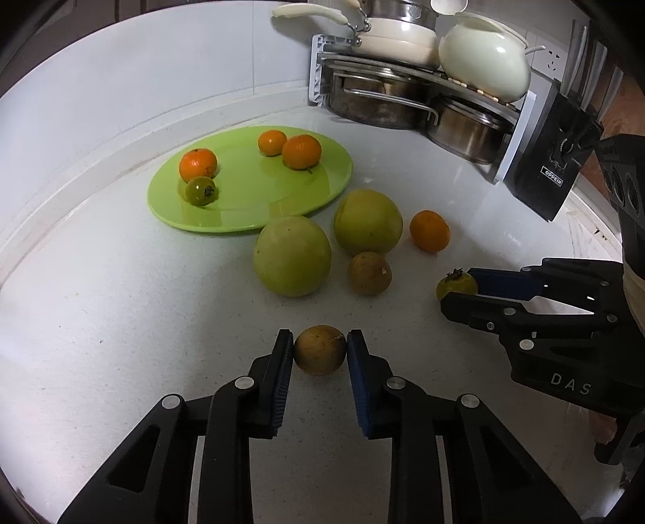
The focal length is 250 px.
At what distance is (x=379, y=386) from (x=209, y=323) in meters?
0.114

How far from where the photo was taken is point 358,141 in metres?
0.328

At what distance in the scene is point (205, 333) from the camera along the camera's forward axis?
0.141 meters

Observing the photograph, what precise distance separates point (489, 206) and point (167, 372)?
372 mm

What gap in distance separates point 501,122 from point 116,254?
21.60 inches

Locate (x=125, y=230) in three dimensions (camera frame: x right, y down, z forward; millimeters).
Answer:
(-198, -43, 193)

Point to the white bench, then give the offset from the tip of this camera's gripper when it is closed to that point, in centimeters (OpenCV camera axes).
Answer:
(121, 323), offset (-14.6, 0.2, 0.5)

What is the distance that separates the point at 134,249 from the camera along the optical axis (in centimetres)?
17.8

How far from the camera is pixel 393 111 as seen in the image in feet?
1.152

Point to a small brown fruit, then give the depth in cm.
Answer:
(320, 349), 11.1 cm

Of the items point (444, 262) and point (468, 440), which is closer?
point (468, 440)

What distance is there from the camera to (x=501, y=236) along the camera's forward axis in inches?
8.70

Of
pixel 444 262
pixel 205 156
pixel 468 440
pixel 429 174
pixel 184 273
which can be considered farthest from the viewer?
pixel 429 174

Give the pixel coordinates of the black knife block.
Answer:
(552,161)

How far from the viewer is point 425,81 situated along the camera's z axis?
306 millimetres

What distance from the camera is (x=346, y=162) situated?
241 mm

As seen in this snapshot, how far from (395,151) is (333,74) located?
0.653ft

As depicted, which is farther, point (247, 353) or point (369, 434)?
point (247, 353)

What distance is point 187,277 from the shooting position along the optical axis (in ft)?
0.541

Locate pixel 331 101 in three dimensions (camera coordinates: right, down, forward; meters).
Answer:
(0.022, -0.341, 0.407)

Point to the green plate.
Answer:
(250, 193)
